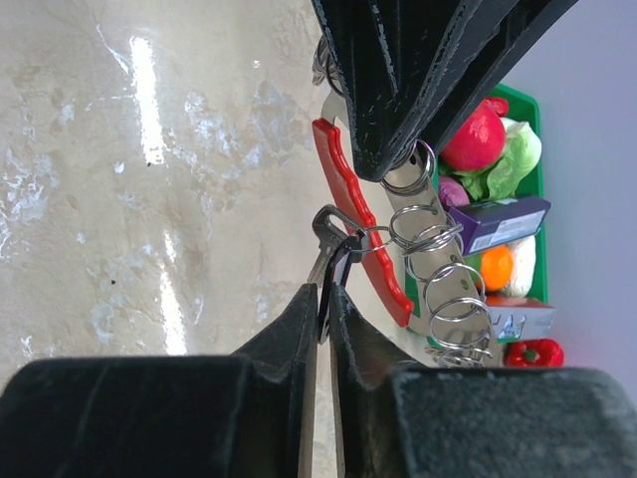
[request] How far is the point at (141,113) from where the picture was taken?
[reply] 366 mm.
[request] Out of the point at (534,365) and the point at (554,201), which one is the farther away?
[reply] The point at (554,201).
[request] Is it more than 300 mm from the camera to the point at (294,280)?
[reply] Yes.
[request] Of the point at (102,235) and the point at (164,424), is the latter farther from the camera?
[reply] No.
